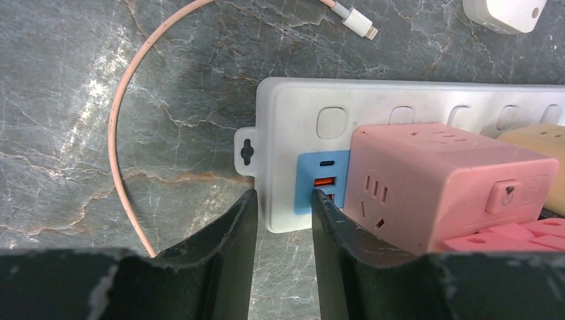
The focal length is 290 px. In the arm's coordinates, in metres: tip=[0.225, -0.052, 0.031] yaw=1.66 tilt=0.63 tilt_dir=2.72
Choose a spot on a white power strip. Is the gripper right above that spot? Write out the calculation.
White power strip: at (312, 110)
Where the gripper would land: (283, 197)
Gap right in the picture ≈ 0.011 m
Gap up in the picture ≈ 0.045 m
Picture right, in the arm's axes = (cos(yaw), sin(yaw)) = (cos(1.66), sin(1.66)) = (-0.089, 0.996)
Picture up, in the arm's axes = (-sin(yaw), cos(yaw)) = (-0.996, -0.089)
Move = gap right × picture right + gap up × picture up = 0.011 × (-0.089, 0.996) + 0.045 × (-0.996, -0.089) = (-0.046, 0.007) m
Target = tip + move = (0.225, -0.052) + (-0.046, 0.007) = (0.179, -0.045) m
Length of the move = √((-0.046)² + 0.007²) = 0.047 m
Lined up (within 0.02 m)? 0.047 ≥ 0.02, so no
